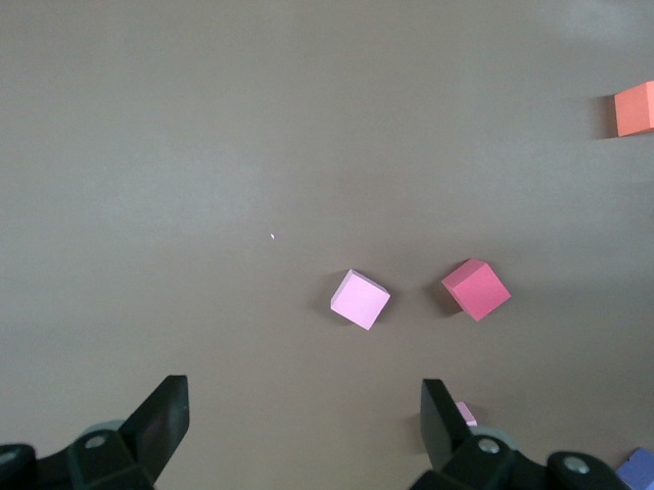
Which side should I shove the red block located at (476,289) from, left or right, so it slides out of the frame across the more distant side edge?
right
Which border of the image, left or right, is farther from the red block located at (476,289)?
left
